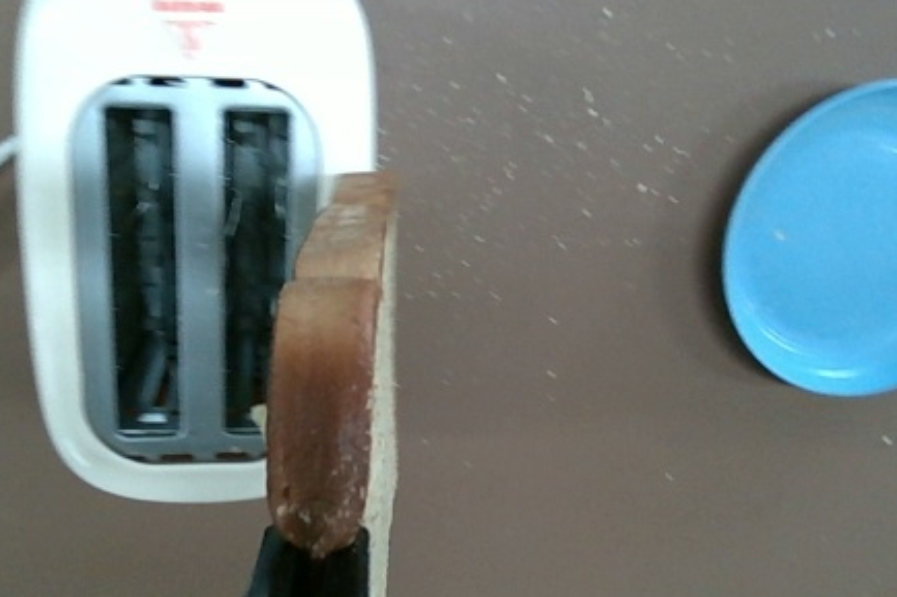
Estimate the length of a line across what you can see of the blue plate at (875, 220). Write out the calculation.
Real span ~ 19.8 cm
Edges: (871, 83), (871, 393)
Apparent span = 393 - 83 = 310 px
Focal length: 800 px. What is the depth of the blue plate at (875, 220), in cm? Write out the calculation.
Depth = focal length * real span / apparent span = 800 * 19.8 / 310 = 51.1 cm
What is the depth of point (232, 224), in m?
0.302
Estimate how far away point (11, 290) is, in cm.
45.0
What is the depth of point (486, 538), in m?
0.535
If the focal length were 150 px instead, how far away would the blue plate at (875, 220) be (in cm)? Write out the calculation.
Depth = focal length * real span / apparent span = 150 * 19.8 / 310 = 9.6 cm
